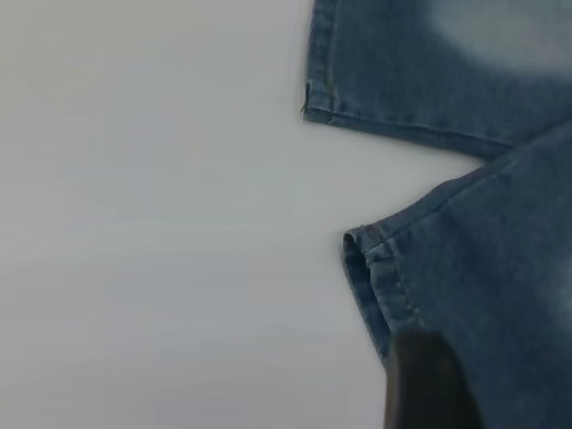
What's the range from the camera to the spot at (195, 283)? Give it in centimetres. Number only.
48.8
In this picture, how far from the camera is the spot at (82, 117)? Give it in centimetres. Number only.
55.6
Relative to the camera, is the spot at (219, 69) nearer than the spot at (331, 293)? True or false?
false
